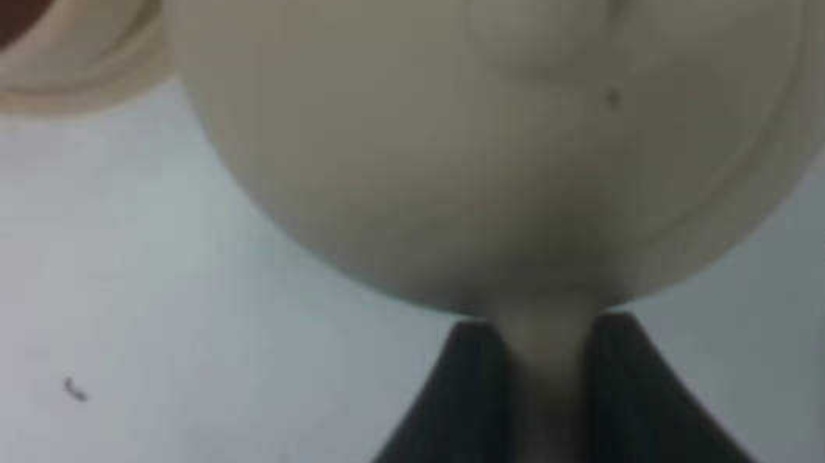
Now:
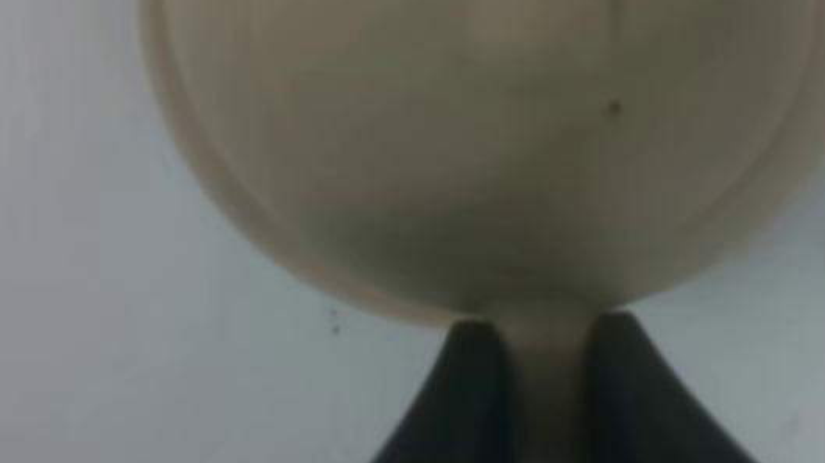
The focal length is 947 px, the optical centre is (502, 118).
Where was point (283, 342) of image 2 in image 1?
out of view
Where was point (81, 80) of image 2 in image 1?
[778, 422]
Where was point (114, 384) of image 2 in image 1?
out of view
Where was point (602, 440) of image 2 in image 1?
on the gripper
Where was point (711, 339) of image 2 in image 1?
out of view
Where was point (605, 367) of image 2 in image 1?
on the gripper
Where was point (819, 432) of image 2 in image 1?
out of view
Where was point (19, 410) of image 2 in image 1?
out of view
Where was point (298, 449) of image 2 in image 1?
out of view
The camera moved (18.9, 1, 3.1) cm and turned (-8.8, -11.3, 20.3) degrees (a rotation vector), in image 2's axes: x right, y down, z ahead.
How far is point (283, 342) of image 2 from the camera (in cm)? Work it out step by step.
Same point in image 1: out of view, so can't triangulate
Depth by eye ≈ 17.8 cm
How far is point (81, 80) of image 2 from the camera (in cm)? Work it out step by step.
Same point in image 1: (778, 422)
Lens distortion: small
Without the rotation = (778, 422) rotated by (8.8, 11.3, -20.3) degrees = (1052, 137)
Shift in x = 1052 - 81 = 971 px
Pixels from centre = 1052 - 502 = 550 px
Depth = (focal length · move right - pixels from centre · move ahead) / shift = (947 · 18.9 - 550 · 3.1) / 971 = (17898.3 - 1705) / 971 = 16193.3 / 971 = 16.7 cm
